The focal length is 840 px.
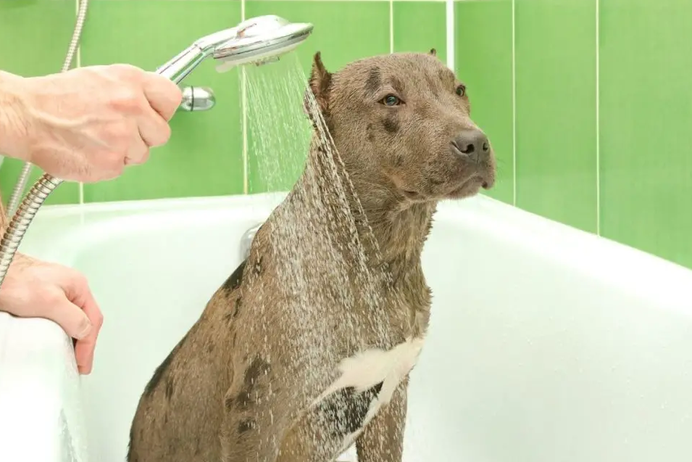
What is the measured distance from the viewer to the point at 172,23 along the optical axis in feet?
7.72

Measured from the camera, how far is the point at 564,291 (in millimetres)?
1681

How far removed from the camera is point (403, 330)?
139 cm

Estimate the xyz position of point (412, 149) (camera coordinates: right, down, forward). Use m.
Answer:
(0.11, -0.13, 1.37)

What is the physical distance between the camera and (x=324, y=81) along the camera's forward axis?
4.93 ft

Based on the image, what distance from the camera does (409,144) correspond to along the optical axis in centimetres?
138

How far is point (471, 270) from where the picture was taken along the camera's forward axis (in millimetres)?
2078

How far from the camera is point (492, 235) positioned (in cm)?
201

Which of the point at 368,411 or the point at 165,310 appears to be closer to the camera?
the point at 368,411

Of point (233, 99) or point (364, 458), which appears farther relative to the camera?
point (233, 99)

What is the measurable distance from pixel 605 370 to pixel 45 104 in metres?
1.09

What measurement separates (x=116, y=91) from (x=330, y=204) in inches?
25.0

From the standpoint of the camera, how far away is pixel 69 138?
2.82ft

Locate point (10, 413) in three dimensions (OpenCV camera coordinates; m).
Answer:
(-0.34, 0.18, 0.85)

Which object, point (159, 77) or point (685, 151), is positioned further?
point (685, 151)

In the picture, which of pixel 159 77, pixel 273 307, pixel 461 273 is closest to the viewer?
pixel 159 77

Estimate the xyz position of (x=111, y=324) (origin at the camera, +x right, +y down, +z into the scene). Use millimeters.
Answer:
(-560, 224, 2011)

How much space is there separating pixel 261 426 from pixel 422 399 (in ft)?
2.99

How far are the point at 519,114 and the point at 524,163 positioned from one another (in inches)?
5.1

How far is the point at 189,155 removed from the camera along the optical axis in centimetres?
242

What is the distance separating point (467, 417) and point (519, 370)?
259 mm

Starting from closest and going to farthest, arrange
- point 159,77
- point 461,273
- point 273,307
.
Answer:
point 159,77 < point 273,307 < point 461,273

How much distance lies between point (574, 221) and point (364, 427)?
0.83 metres
